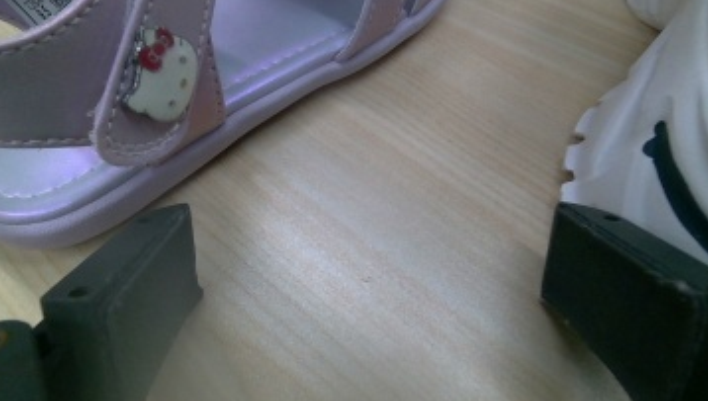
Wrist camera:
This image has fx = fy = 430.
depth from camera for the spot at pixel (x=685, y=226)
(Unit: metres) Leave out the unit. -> 0.080
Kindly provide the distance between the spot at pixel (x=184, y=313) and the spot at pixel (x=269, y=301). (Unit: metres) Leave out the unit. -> 0.019
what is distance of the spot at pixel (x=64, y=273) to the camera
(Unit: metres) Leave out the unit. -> 0.098
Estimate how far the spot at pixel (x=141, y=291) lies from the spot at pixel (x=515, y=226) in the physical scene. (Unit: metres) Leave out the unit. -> 0.086
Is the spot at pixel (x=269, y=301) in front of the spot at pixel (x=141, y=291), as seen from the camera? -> No
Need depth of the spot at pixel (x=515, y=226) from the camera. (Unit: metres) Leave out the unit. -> 0.110
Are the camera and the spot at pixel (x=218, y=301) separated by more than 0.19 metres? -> No
